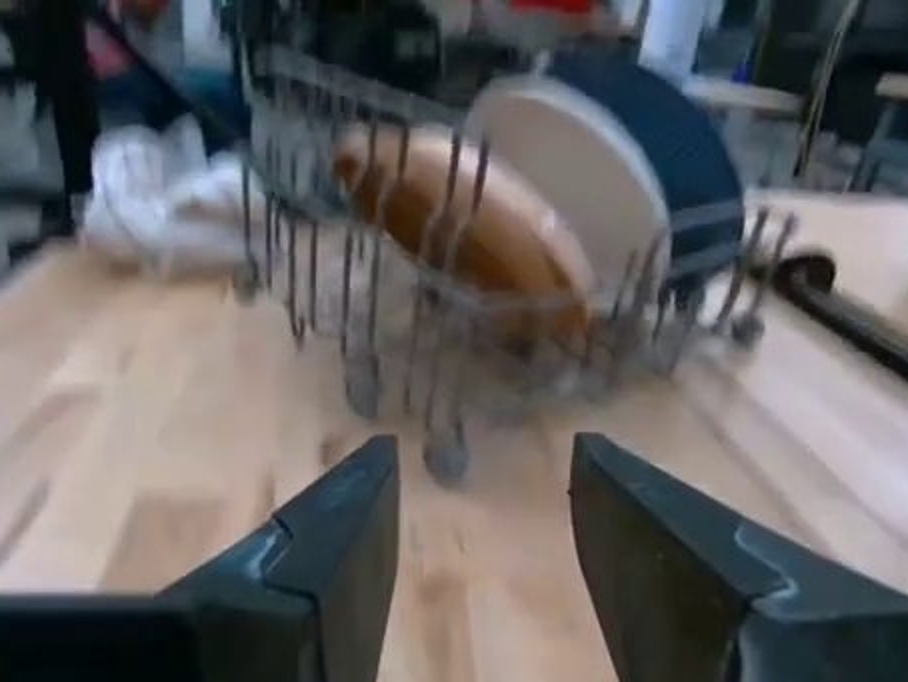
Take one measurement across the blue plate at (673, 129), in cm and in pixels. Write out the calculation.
Physical size ≈ 18.3 cm
Edge pixels: (605, 55), (729, 263)
Size in the image = √((729 - 605)² + (263 - 55)²) = 242 px
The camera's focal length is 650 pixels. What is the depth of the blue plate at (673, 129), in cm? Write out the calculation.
Depth = focal length × physical size / size in the image = 650 × 18.3 / 242 = 49.2 cm
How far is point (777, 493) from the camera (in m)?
0.359
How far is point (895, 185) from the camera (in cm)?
285.6
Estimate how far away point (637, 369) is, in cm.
47.5
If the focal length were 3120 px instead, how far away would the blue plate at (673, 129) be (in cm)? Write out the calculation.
Depth = focal length × physical size / size in the image = 3120 × 18.3 / 242 = 235.9 cm
